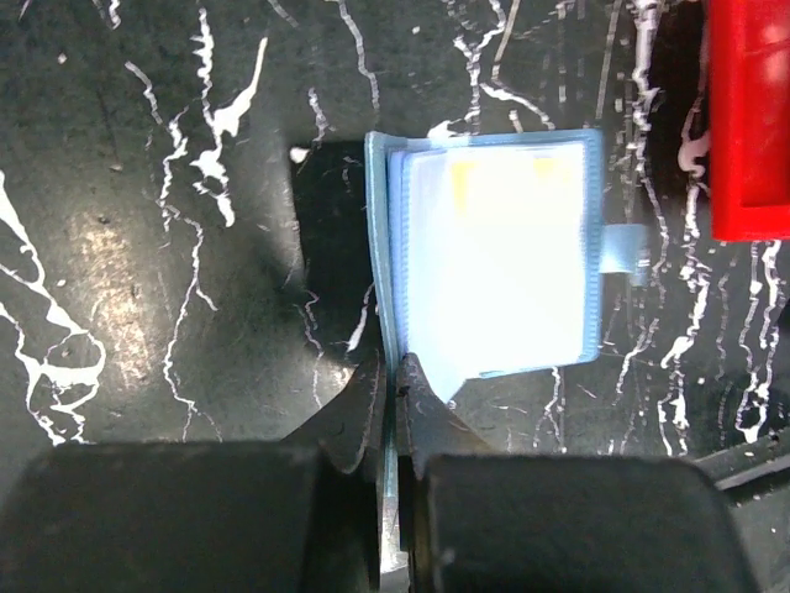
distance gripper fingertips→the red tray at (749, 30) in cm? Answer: ~18.5 cm
